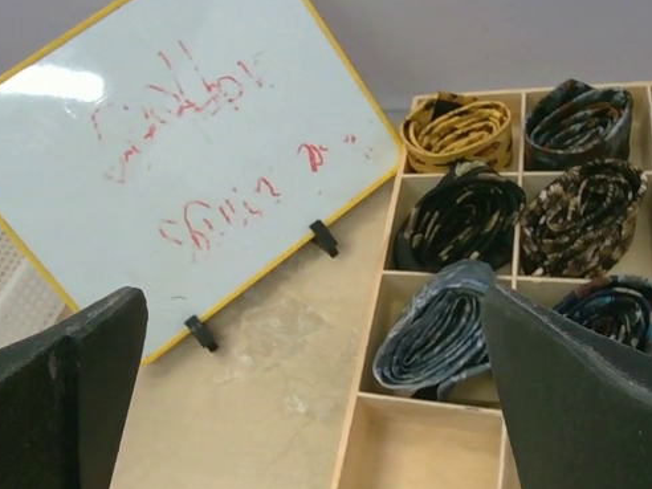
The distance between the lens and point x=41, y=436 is 4 in.
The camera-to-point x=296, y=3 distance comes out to 21 in.
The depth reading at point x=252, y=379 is 21 in.
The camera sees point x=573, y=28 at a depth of 21 in.
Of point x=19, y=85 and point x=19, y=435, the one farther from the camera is point x=19, y=85.
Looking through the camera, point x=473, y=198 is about 20 in away.
